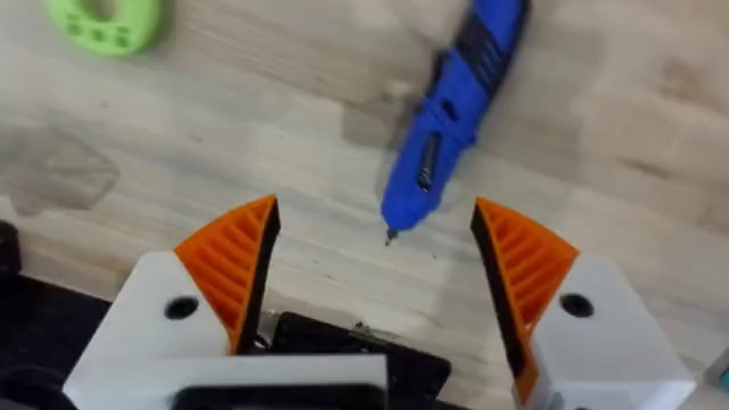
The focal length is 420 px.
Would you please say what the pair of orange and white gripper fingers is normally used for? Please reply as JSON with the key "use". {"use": "grasping and holding objects"}
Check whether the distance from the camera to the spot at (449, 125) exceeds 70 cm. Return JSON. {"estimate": false}
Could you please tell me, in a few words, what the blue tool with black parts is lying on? A light wood-grain surface
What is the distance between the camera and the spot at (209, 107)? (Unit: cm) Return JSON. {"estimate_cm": 36.5}
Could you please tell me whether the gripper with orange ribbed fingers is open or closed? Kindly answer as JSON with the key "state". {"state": "open"}
